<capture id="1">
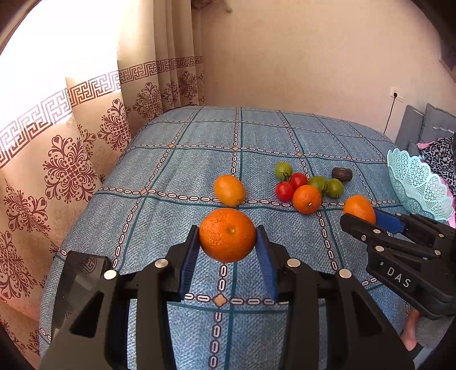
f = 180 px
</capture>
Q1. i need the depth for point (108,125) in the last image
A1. approximately 0.328 m

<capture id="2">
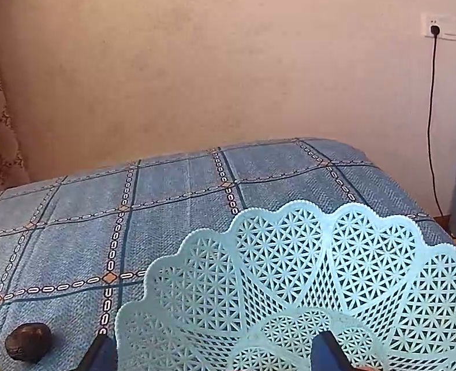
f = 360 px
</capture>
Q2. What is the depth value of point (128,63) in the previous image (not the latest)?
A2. approximately 0.383 m

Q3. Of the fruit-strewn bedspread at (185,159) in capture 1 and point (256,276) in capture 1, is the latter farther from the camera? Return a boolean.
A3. false

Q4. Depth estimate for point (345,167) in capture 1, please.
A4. approximately 0.296 m

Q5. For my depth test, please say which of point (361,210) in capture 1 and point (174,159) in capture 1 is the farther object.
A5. point (174,159) in capture 1

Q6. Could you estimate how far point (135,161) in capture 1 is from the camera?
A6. approximately 0.295 m

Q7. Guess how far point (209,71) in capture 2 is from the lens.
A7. approximately 1.108 m

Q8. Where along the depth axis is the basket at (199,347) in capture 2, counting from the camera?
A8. approximately 0.216 m

